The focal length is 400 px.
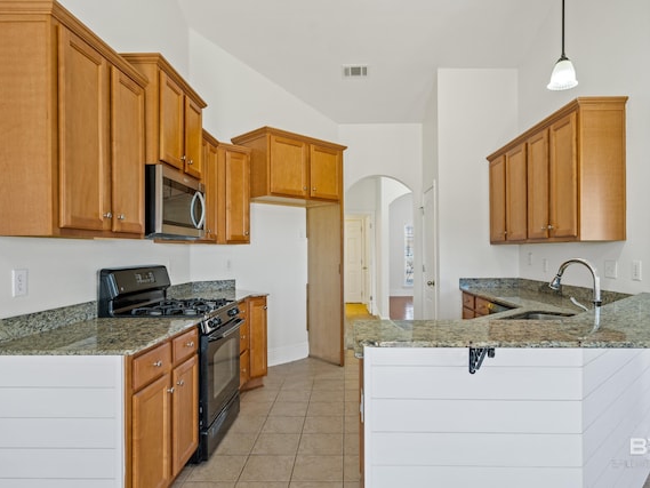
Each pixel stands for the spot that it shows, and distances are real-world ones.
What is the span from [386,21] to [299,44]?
886 millimetres

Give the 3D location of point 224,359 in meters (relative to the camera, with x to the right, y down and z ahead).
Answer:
(-0.69, 0.80, 2.78)

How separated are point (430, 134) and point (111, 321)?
3924 mm

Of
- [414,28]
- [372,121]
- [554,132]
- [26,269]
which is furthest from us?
[372,121]

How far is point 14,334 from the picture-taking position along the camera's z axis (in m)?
1.82

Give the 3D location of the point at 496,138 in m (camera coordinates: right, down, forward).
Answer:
(1.84, -1.13, 4.20)

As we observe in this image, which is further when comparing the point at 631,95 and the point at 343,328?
the point at 343,328

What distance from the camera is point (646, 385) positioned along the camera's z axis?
1818mm

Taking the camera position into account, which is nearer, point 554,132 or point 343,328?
point 554,132

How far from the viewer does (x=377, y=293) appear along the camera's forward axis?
735 centimetres

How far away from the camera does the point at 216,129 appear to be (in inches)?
162

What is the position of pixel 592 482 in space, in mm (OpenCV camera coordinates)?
(954, 852, 1382)

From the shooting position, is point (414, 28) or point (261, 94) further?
point (261, 94)

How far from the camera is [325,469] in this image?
2.38 meters

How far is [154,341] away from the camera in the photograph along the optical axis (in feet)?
5.96

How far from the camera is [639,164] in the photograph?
7.75 ft

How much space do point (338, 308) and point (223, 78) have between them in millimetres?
2749

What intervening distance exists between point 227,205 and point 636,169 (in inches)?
124

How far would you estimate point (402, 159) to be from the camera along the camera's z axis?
5419 mm

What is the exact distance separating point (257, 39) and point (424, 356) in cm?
365

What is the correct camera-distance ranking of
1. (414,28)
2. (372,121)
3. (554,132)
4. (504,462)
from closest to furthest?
(504,462), (554,132), (414,28), (372,121)

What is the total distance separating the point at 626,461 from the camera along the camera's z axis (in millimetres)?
1645

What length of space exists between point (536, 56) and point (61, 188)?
4047mm
